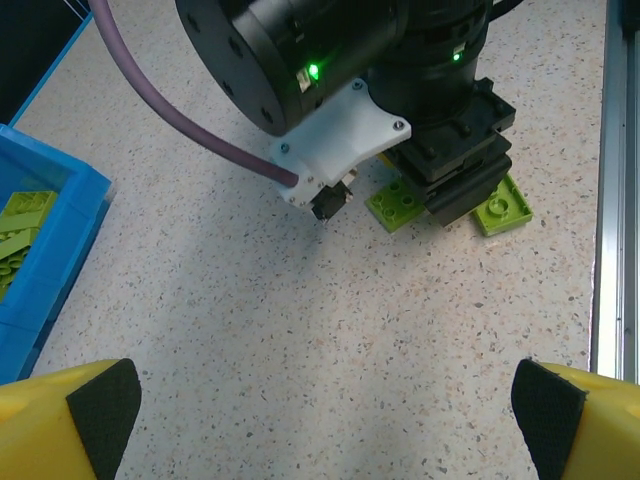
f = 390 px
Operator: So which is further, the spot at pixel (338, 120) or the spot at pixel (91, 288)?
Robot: spot at pixel (91, 288)
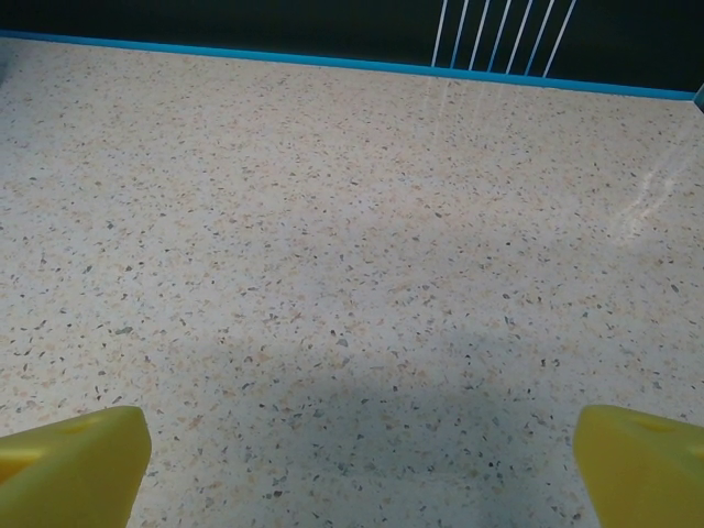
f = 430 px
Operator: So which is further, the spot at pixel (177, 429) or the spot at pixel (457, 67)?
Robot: spot at pixel (457, 67)
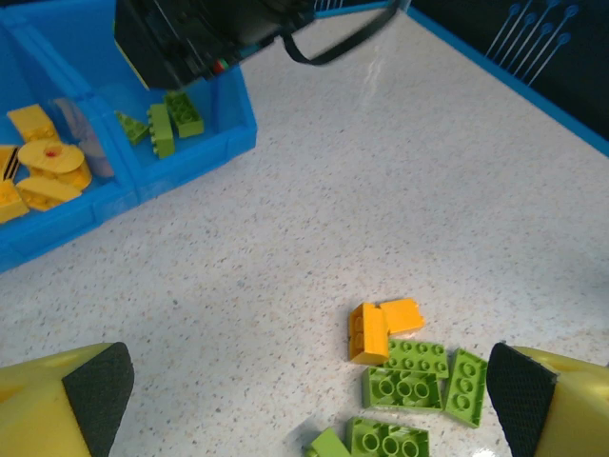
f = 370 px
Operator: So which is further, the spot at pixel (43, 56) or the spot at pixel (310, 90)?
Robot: spot at pixel (310, 90)
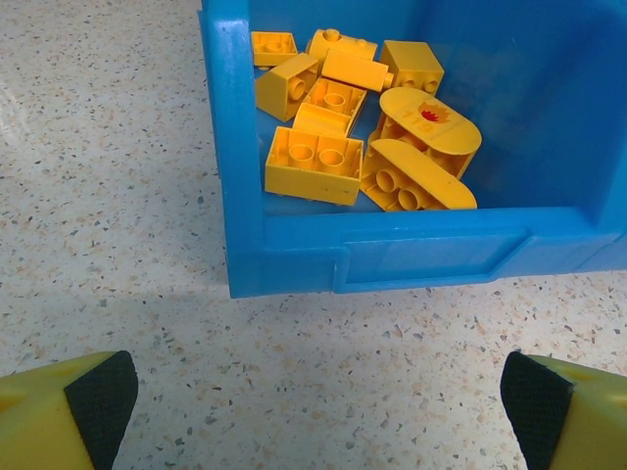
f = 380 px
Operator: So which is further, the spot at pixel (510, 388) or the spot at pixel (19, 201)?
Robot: spot at pixel (19, 201)
